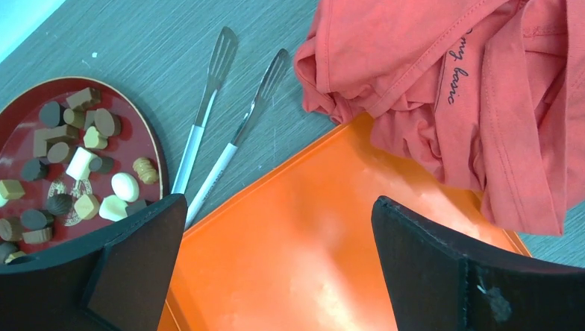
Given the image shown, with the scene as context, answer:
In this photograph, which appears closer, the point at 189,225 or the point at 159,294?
the point at 159,294

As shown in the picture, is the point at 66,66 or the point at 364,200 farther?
the point at 66,66

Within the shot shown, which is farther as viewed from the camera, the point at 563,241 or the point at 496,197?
the point at 563,241

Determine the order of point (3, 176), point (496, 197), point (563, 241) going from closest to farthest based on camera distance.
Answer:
point (496, 197)
point (563, 241)
point (3, 176)

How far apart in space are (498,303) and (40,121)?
1.688 ft

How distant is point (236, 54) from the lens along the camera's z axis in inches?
14.58

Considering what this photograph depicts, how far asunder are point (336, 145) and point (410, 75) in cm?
12.3

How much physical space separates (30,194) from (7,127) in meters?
0.10

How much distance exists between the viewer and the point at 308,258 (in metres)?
0.32

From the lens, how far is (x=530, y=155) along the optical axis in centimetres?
20.5

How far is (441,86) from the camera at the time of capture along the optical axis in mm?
209

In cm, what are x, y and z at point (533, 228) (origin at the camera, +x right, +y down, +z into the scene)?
(17.2, 4.5, 23.4)

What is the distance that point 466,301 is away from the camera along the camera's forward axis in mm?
75

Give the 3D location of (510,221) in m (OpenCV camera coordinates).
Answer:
(0.159, 0.041, 0.238)

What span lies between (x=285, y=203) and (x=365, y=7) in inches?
7.74

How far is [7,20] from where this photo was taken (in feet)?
1.39

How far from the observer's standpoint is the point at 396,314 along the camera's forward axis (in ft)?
0.40

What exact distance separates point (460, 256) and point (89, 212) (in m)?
0.41

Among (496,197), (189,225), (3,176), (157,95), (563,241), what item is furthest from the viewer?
(3,176)

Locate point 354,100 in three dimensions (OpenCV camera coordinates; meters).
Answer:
(0.052, -0.054, 0.269)

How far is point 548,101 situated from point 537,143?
1.02 inches

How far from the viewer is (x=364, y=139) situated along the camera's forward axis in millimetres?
325

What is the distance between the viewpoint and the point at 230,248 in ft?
1.13
